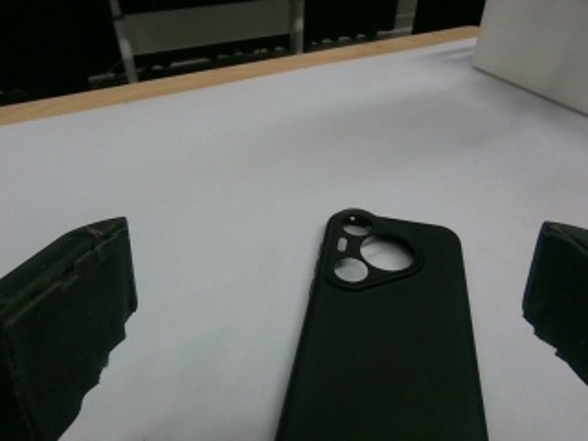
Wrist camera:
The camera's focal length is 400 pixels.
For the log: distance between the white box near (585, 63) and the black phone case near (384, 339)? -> 346 mm
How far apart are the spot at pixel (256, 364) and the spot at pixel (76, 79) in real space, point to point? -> 1688 mm
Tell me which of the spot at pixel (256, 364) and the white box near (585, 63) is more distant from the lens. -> The white box near (585, 63)
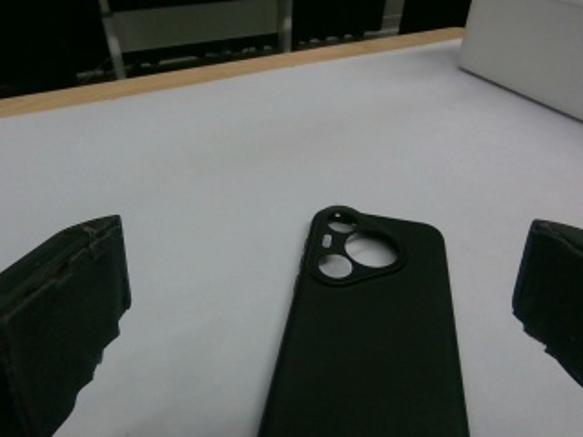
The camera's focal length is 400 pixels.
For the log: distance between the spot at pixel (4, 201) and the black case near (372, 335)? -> 242 mm
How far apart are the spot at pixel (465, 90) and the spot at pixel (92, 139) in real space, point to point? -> 369 mm
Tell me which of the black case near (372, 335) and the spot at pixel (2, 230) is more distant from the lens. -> The spot at pixel (2, 230)
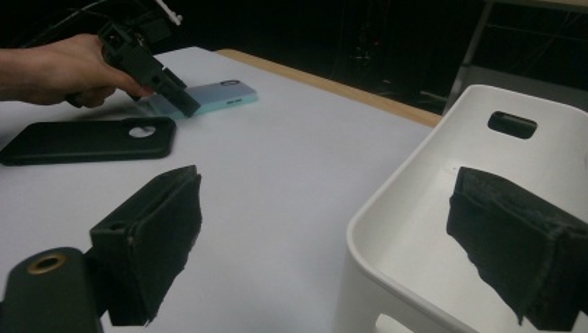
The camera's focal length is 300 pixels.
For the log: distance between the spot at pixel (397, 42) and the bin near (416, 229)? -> 1966 mm
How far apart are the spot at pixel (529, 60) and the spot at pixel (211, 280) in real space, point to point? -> 1895 mm
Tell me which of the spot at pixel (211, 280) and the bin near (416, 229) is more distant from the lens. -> The bin near (416, 229)
